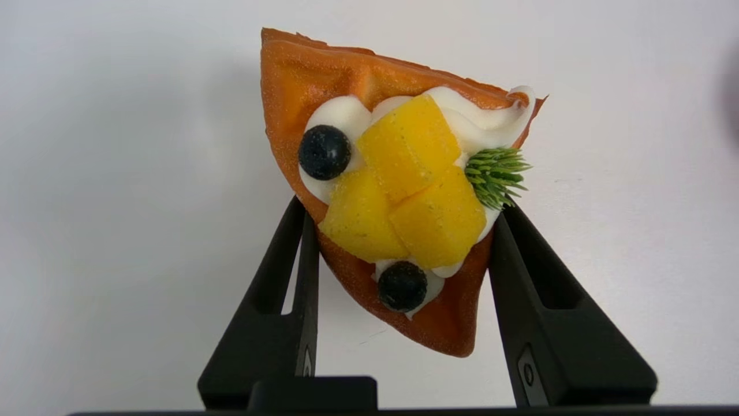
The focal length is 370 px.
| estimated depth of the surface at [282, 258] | 10.4 cm |
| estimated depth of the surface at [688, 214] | 18.2 cm |
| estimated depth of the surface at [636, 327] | 18.1 cm |
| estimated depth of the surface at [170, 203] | 17.9 cm |
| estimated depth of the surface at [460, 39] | 18.2 cm |
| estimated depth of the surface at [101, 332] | 17.8 cm |
